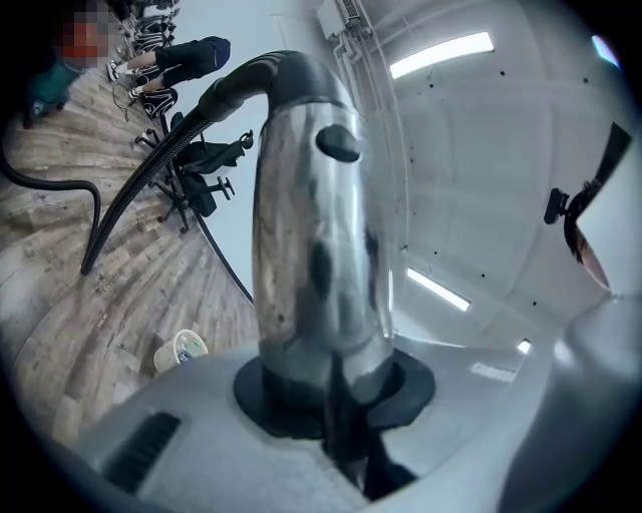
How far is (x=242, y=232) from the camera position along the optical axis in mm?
2225

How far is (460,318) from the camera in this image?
2449mm

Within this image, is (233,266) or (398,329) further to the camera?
(398,329)

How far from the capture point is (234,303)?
6.610 ft

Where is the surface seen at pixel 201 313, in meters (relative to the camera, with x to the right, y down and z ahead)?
(-1.153, 0.557, 1.133)

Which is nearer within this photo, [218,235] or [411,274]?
[218,235]

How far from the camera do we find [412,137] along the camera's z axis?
2.058 m

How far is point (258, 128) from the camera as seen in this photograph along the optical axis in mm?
1695

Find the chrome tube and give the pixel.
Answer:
(315, 249)

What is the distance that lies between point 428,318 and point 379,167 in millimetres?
3313

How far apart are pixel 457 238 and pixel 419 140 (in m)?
1.861

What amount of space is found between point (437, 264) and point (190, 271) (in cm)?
407.9

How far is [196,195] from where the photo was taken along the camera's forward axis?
116.2cm

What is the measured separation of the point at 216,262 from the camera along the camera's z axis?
6.650ft

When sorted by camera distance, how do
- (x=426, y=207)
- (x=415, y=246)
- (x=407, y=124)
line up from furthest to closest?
(x=415, y=246), (x=426, y=207), (x=407, y=124)

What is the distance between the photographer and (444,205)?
2.212 meters

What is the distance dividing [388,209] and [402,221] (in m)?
0.395

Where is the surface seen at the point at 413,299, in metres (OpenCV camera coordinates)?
(2.147, 1.100, 3.279)
